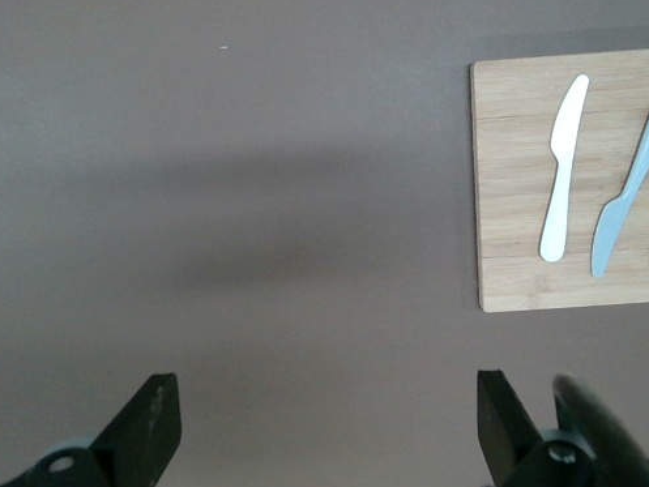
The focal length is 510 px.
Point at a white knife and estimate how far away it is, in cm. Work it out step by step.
Position in the image: (564, 131)
Opposite edges: (548, 260), (574, 81)
Span in pixels = sqrt((574 - 548)**2 + (260 - 81)**2) = 181 px
Actual span ~ 16.7 cm
Depth = focal length * actual span / span in pixels = 510 * 16.7 / 181 = 47.1 cm
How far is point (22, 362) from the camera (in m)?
0.515
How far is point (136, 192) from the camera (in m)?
0.489
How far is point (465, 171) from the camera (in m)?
0.483
